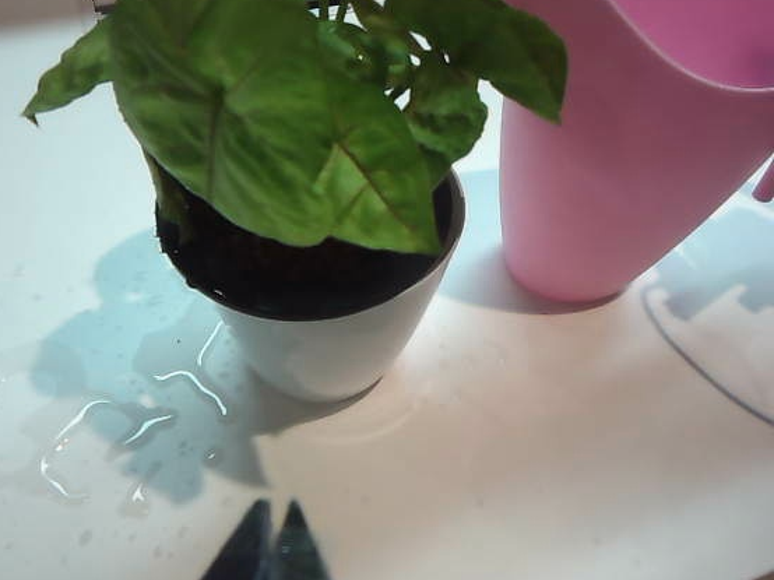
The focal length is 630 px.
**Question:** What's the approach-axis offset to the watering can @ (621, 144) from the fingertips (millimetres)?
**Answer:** 215 millimetres

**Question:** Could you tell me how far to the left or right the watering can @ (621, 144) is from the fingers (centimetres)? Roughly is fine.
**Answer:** right 13 centimetres

